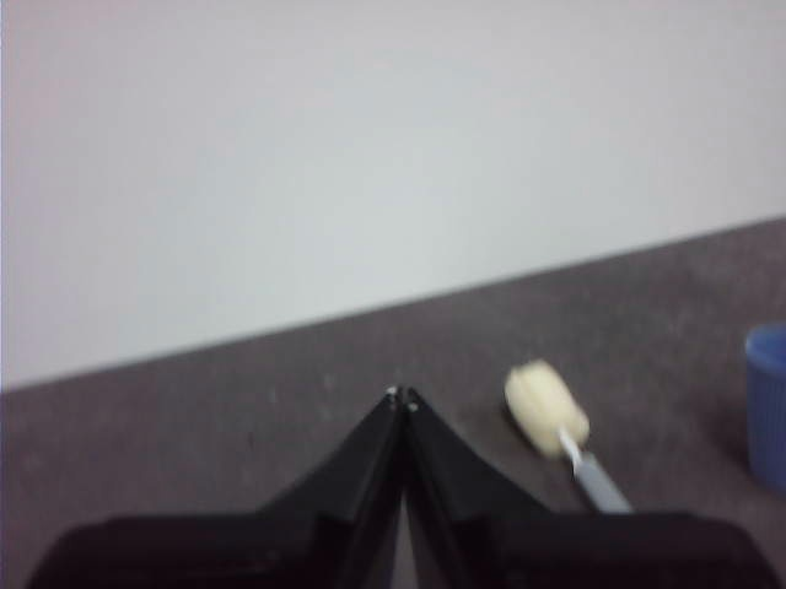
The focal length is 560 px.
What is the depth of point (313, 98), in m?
0.728
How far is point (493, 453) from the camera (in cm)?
49.3
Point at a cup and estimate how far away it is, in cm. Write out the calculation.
Location: (765, 344)
Edge pixels: (765, 325), (765, 482)
Size in pixels = 482 - 325 = 157 px
Actual size ≈ 11.8 cm
Distance from the camera = focal length · actual size / size in pixels = 560 · 11.8 / 157 = 42.1 cm
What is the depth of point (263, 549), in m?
0.053
